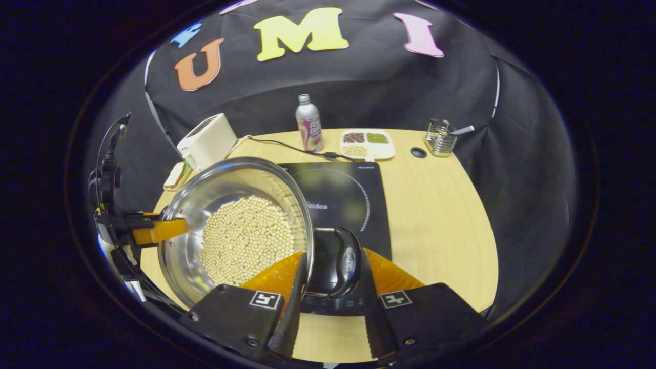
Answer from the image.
The camera depth at the surface at 302,82 is 0.48 m.
Looking through the camera, the surface at 439,103 is about 0.46 m away.
The surface at 405,192 and the surface at 336,138 differ in depth, and the closer of them is the surface at 405,192.
